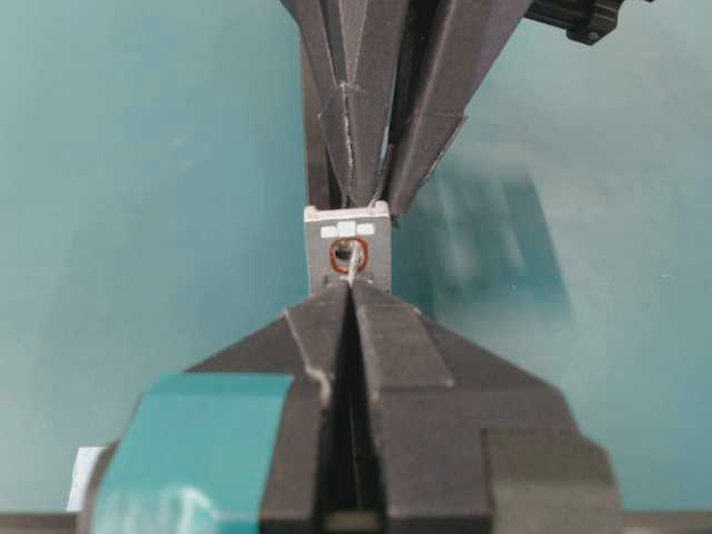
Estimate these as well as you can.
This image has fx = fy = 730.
### What is the distance between the camera and pixel (516,284)?
Pixel (516,284) sits about 0.232 m away.

### Where along the depth axis is pixel (103,51), counting from the camera?
I'd say 0.315 m.

### How far from the camera would you say pixel (625,124) is?
It's 0.289 m away.

### Compute the depth of pixel (186,187) in camera coordinates.
Somewhere near 0.259 m.

### is pixel (227,94) nearer to camera compared to pixel (26,439)
Nope

### How far is pixel (26,439) from pixel (625,124)?
Somewhere around 0.240 m.

### So how far away from us is pixel (487,403) in this picture?
It's about 0.078 m away.

